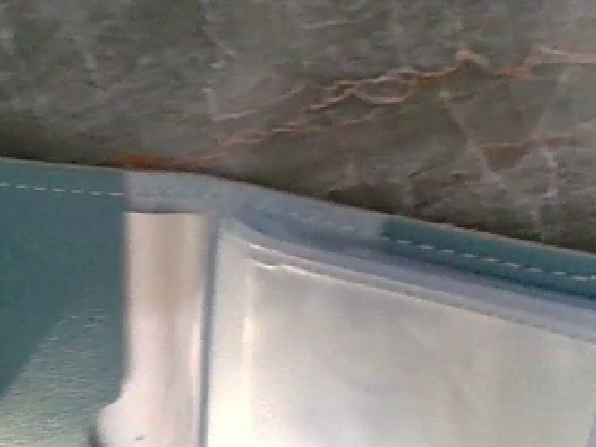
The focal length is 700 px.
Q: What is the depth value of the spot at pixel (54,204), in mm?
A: 119 millimeters, roughly.
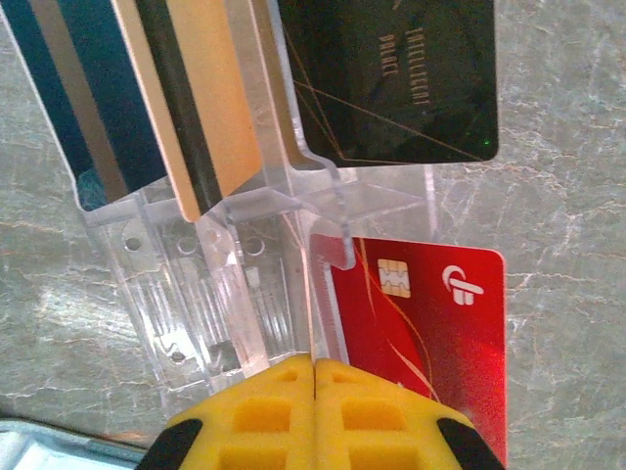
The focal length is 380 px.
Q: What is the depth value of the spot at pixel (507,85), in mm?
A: 195 millimeters, roughly.
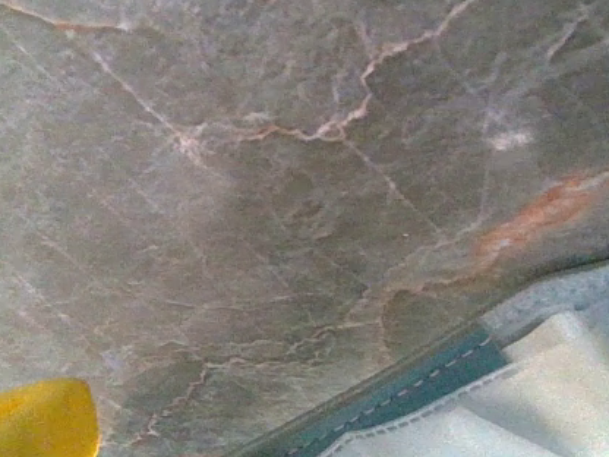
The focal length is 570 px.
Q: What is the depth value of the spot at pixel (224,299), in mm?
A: 118 millimeters, roughly.
